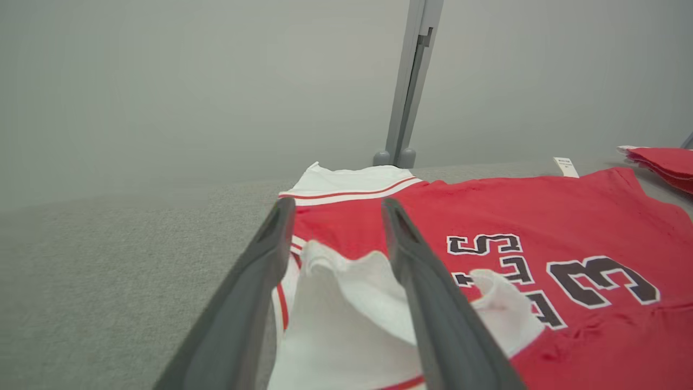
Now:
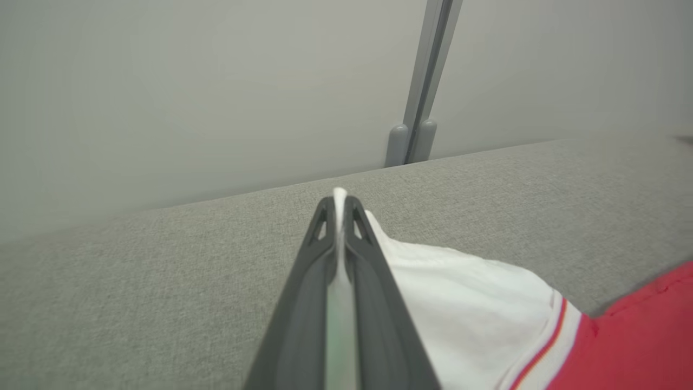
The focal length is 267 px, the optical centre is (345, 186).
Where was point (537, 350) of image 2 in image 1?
hidden
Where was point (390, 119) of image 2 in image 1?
[373, 144]
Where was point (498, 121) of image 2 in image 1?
[471, 151]
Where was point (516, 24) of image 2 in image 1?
[476, 69]
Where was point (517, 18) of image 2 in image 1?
[476, 65]
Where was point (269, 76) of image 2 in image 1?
[272, 105]
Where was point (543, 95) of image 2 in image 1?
[509, 129]
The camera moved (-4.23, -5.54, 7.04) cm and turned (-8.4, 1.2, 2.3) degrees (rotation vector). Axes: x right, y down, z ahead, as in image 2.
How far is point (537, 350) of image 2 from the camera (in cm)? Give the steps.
Same point in image 1: hidden, so can't triangulate
Depth by eye ≈ 13.5 cm
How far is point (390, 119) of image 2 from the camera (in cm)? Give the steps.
Same point in image 1: (373, 144)
Lens distortion: small
With the camera's turn undone = (373, 144) rotated by (8.4, -1.2, -2.3) degrees = (366, 102)
Disparity in x = 366 - 390 = -24 px
Pixels from centre = 366 - 345 = 21 px
Depth = (focal length × move right - pixels from centre × move ahead) / disparity = (267 × (-4.23) - 21 × 7.04) / (-24) = (-1129.41 - 147.84) / (-24) = -1277.25 / (-24) = 53.2 cm
